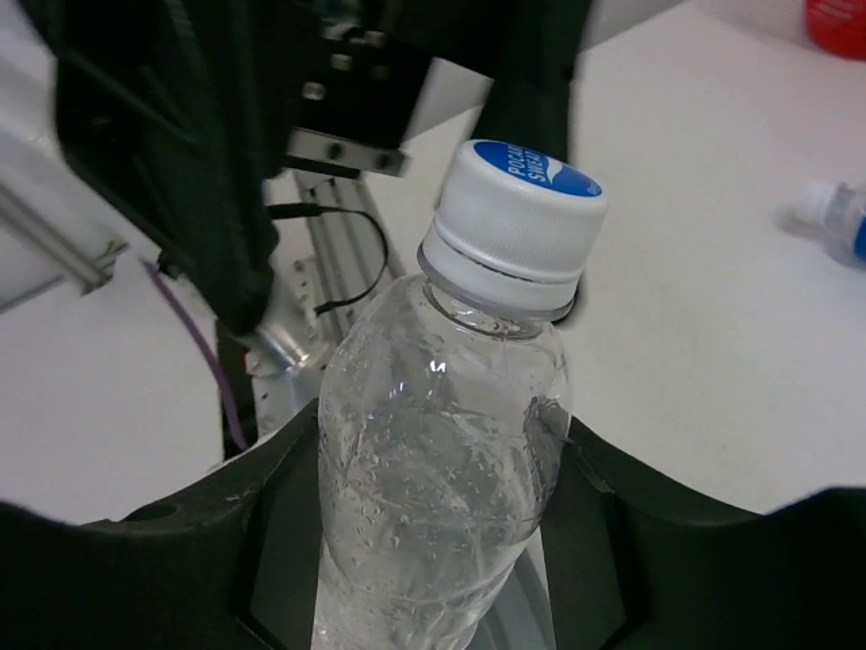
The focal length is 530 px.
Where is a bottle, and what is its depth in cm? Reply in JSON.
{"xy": [447, 402], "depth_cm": 11.2}
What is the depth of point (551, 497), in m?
0.113
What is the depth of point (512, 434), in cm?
11.5
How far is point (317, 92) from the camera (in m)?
0.166
